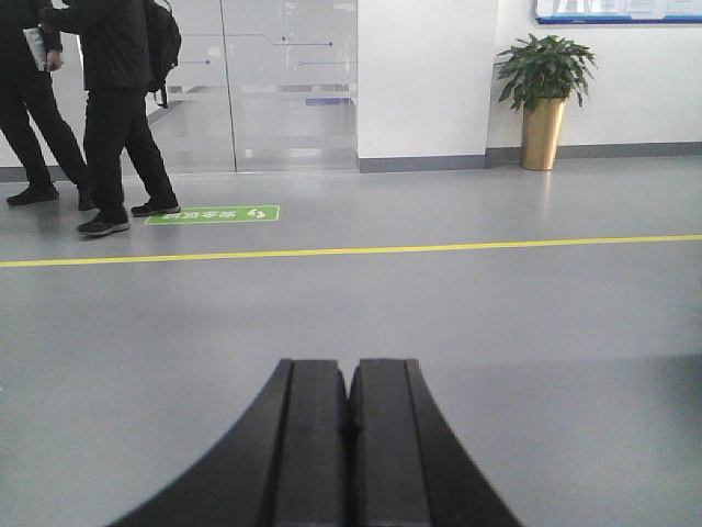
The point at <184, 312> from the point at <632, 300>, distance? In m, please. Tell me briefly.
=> Looks like 1.72 m.
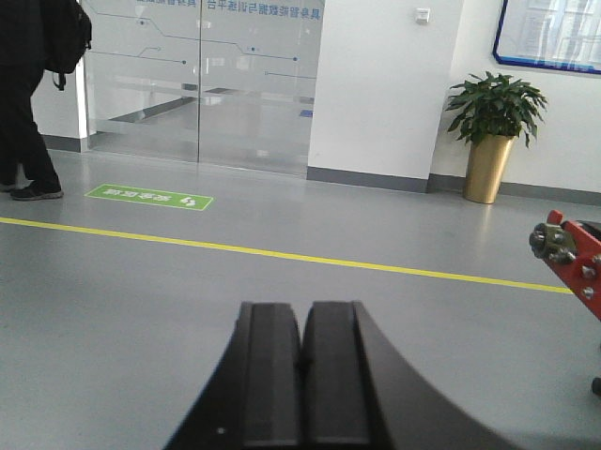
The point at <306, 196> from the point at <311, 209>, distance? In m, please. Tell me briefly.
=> Looks like 0.25 m.
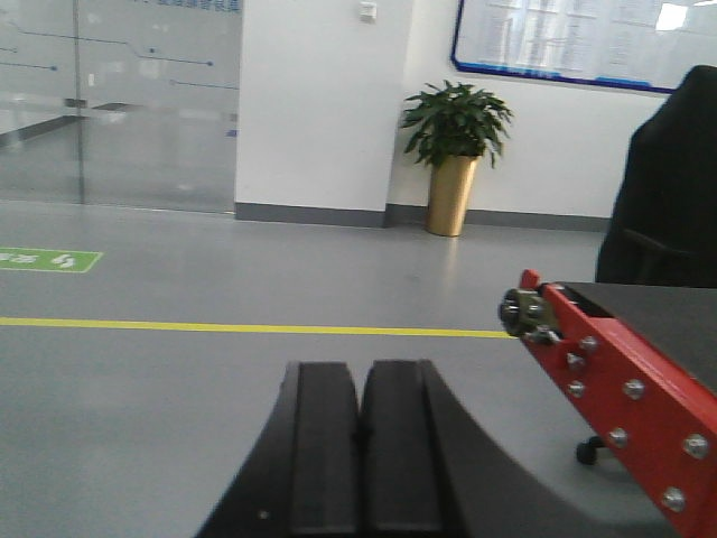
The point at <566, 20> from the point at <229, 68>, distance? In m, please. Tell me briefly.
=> Looks like 2.07 m.
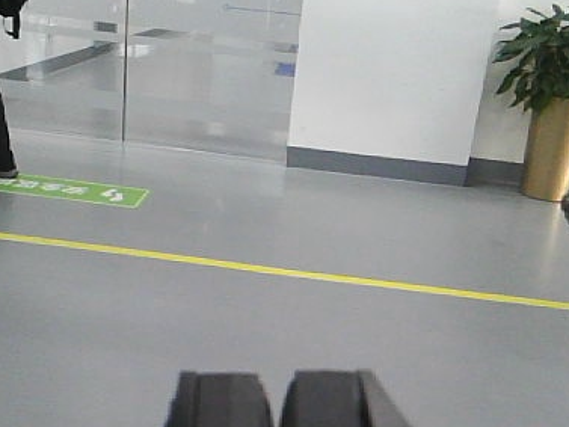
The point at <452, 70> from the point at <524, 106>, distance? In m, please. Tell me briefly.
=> Looks like 0.39 m.
